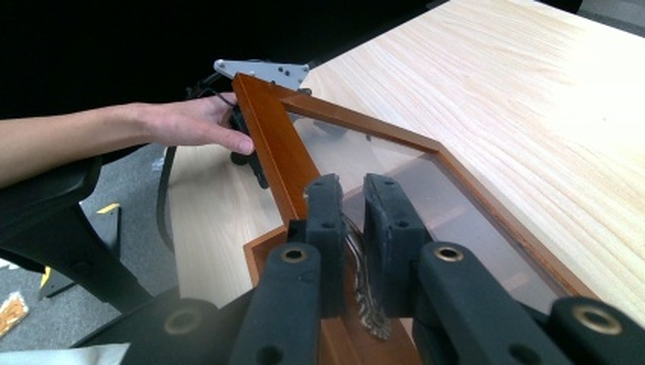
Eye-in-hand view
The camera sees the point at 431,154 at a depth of 32 centimeters.
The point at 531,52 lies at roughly 43 centimeters from the camera.
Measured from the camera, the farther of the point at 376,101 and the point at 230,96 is the point at 376,101.
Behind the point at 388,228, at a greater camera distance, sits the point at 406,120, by 34 centimeters.
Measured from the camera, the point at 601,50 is 40 centimeters away.
